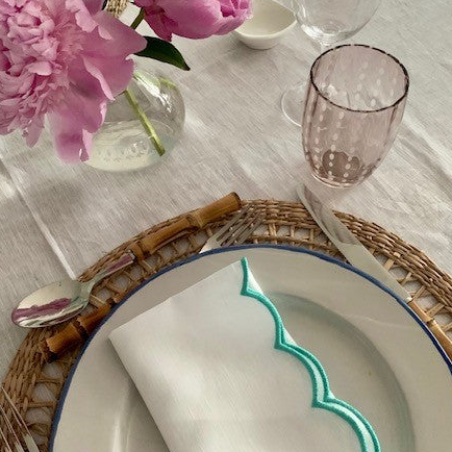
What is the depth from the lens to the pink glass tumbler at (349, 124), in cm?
56.8
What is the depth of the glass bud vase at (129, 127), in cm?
60.1
